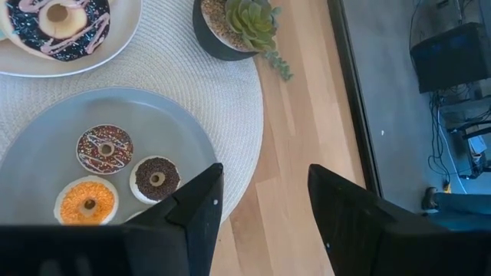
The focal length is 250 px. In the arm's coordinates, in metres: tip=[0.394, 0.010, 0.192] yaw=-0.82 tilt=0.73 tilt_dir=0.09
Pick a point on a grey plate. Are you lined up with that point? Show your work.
Grey plate: pixel (40, 167)
Going straight down, the gripper lands at: (173, 182)
Offset right in the picture: about -0.120 m
Offset up in the picture: about 0.012 m
Picture right, in the arm's axes = (cos(yaw), sin(yaw)) = (cos(-0.82), sin(-0.82)) = (0.682, -0.731)
Picture up, in the arm's axes = (-sin(yaw), cos(yaw)) = (0.731, 0.682)
Move = offset right * picture right + offset up * picture up = -0.120 * (0.682, -0.731) + 0.012 * (0.731, 0.682) = (-0.073, 0.096) m
Target = tip + move = (0.394, 0.010) + (-0.073, 0.096) = (0.321, 0.106) m
Length of the move = sqrt((-0.073)^2 + 0.096^2) = 0.121 m
Lined up (within 0.02 m)? 0.121 >= 0.02, so no
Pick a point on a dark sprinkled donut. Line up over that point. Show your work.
Dark sprinkled donut: pixel (69, 49)
Going straight down, the gripper lands at: (173, 182)
Offset right in the picture: about -0.107 m
Offset up in the picture: about 0.119 m
Picture right, in the arm's axes = (cos(yaw), sin(yaw)) = (cos(-0.82), sin(-0.82)) = (0.682, -0.731)
Picture up, in the arm's axes = (-sin(yaw), cos(yaw)) = (0.731, 0.682)
Move = offset right * picture right + offset up * picture up = -0.107 * (0.682, -0.731) + 0.119 * (0.731, 0.682) = (0.014, 0.159) m
Target = tip + move = (0.394, 0.010) + (0.014, 0.159) = (0.408, 0.169) m
Length of the move = sqrt(0.014^2 + 0.159^2) = 0.160 m
Already lined up (within 0.02 m)? 0.160 >= 0.02, so no
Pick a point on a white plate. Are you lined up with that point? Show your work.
White plate: pixel (21, 64)
Going straight down, the gripper lands at: (173, 182)
Offset right in the picture: about -0.140 m
Offset up in the picture: about 0.099 m
Picture right, in the arm's axes = (cos(yaw), sin(yaw)) = (cos(-0.82), sin(-0.82)) = (0.682, -0.731)
Picture up, in the arm's axes = (-sin(yaw), cos(yaw)) = (0.731, 0.682)
Move = offset right * picture right + offset up * picture up = -0.140 * (0.682, -0.731) + 0.099 * (0.731, 0.682) = (-0.023, 0.170) m
Target = tip + move = (0.394, 0.010) + (-0.023, 0.170) = (0.371, 0.180) m
Length of the move = sqrt((-0.023)^2 + 0.170^2) = 0.172 m
Lined up (within 0.02 m)? 0.172 >= 0.02, so no
